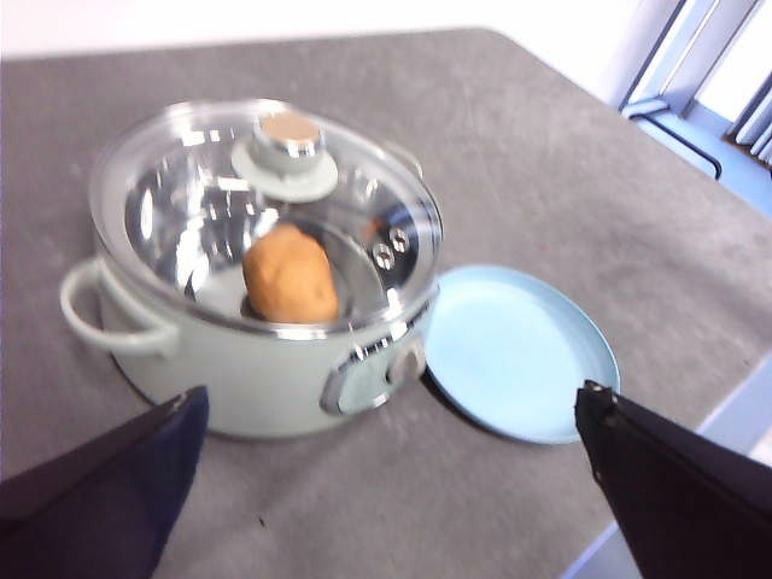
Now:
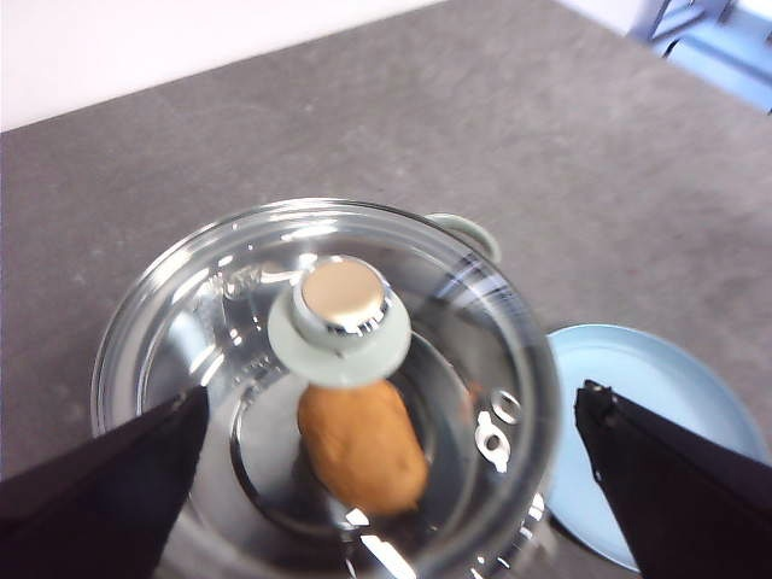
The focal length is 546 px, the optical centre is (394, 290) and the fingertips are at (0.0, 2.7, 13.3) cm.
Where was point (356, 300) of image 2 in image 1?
[299, 136]
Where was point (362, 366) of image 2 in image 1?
[297, 188]
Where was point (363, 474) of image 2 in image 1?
[288, 293]
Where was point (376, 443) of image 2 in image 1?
[302, 272]
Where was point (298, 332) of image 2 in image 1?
[254, 160]
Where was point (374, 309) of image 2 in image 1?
[310, 142]
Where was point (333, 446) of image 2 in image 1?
[268, 272]
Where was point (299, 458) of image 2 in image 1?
[239, 309]
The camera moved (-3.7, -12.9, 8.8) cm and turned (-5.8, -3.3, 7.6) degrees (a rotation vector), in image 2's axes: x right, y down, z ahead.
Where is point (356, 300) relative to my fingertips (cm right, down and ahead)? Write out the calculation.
Same point in image 1: (299, 136)
Lens distortion: small
With the camera's turn undone = (299, 136) rotated by (5.8, 3.3, -7.6) degrees = (305, 89)
Shift in y = 89 - 300 = -211 px
Pixels from centre = 89 - 290 = -201 px
Depth = (focal length × move down - pixels from centre × move ahead) / shift = (546 × (-12.9) - (-201) × 8.8) / (-211) = (-7043.4 - (-1768.8)) / (-211) = -5274.6 / (-211) = 25.0 cm
Right of the camera = (x - centre x) × depth / focal length = (356 - 394) × 25.0 / 546 = -1.7 cm
Down from the camera = (y - centre y) × depth / focal length = (300 - 290) × 25.0 / 546 = 0.5 cm
From the fingertips = (right, down, depth) - fingertips = (-1.7, 0.5, 25.0) - (0.0, 2.7, 13.3) = (-1.7, -2.2, 11.7) cm
Between the fingers? no
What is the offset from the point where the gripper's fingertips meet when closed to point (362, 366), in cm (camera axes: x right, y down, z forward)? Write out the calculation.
Same point in image 1: (297, 188)
Lens distortion: small
With the camera's turn undone = (297, 188) rotated by (5.8, 3.3, -7.6) degrees = (311, 143)
Shift in y = 143 - 366 = -223 px
Pixels from centre = 143 - 290 = -147 px
Depth = (focal length × move down - pixels from centre × move ahead) / shift = (546 × (-12.9) - (-147) × 8.8) / (-223) = (-7043.4 - (-1293.6)) / (-223) = -5749.8 / (-223) = 25.8 cm
Right of the camera = (x - centre x) × depth / focal length = (362 - 394) × 25.8 / 546 = -1.5 cm
Down from the camera = (y - centre y) × depth / focal length = (366 - 290) × 25.8 / 546 = 3.6 cm
From the fingertips = (right, down, depth) - fingertips = (-1.5, 3.6, 25.8) - (0.0, 2.7, 13.3) = (-1.5, 0.9, 12.5) cm
Between the fingers? no
